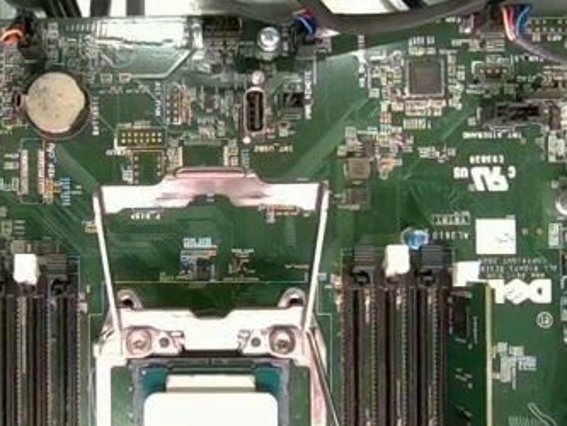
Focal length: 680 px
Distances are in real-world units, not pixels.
What's the length of the vector from point (85, 312) to point (2, 147)?

0.062 metres

Depth to point (535, 317), please.

0.233 metres

Does the gap between the lens and point (443, 355) exceed 0.1 metres? Answer yes or no.

yes

